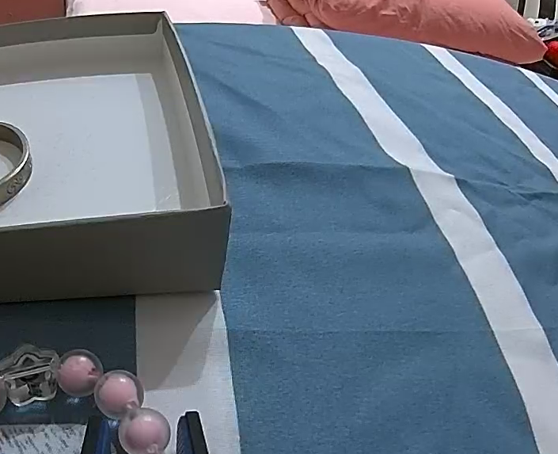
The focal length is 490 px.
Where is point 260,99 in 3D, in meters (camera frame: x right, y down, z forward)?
(-0.008, -0.073, 0.274)

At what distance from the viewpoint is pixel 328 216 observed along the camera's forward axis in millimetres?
202

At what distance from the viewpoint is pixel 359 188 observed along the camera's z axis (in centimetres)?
22.1

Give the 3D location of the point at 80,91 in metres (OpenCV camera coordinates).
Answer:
(-0.108, -0.080, 0.255)

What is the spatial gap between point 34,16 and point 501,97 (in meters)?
1.79

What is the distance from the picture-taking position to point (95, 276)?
0.14 m

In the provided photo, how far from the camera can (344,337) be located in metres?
0.16

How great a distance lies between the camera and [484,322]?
0.572 feet

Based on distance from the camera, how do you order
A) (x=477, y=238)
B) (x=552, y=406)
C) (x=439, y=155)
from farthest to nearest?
(x=439, y=155)
(x=477, y=238)
(x=552, y=406)

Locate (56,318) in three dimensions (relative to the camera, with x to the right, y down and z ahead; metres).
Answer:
(-0.069, 0.028, 0.140)

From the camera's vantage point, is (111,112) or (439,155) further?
(439,155)

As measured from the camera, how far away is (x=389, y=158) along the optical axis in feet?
0.81

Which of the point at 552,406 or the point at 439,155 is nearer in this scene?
the point at 552,406

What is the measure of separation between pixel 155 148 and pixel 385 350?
134 mm

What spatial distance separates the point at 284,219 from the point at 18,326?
0.354ft

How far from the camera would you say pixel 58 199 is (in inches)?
7.14

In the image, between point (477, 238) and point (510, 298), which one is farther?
point (477, 238)

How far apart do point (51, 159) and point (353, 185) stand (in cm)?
13.6

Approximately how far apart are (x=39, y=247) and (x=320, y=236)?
10.6 cm

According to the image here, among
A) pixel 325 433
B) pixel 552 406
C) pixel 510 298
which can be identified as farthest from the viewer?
pixel 510 298

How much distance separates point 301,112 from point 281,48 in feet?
0.35

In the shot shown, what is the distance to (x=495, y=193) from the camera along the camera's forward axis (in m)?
0.25

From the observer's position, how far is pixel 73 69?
0.27 metres
